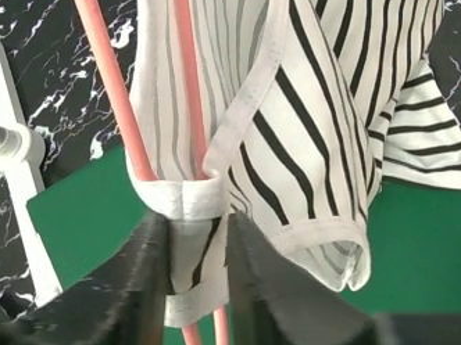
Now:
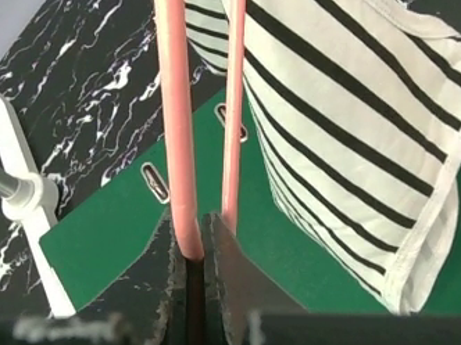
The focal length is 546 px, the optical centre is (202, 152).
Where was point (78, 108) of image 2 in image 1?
[73, 61]
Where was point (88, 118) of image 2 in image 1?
[82, 74]
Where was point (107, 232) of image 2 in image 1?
[98, 206]
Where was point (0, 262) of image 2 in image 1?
out of view
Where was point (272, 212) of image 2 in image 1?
hidden
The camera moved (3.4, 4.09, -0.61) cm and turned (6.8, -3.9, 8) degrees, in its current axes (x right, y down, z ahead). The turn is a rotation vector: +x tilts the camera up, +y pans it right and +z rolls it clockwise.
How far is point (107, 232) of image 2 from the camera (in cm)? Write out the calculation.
Match in image 1: (98, 206)
Lens distortion: small
Corrected for the turn = (98, 206) rotated by (-6.8, 3.9, -8) degrees = (147, 283)
Parallax in y = 283 - 232 = 51 px
Pixels from centre = 283 - 152 = 131 px
Depth = (focal length * move down - pixels from centre * move ahead) / parallax = (546 * 4.09 - 131 * (-0.61)) / 51 = (2233.14 - (-79.91)) / 51 = 2313.05 / 51 = 45.4 cm
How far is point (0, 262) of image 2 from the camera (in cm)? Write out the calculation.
Match in image 1: out of view, so can't triangulate
Estimated depth ~ 59.3 cm
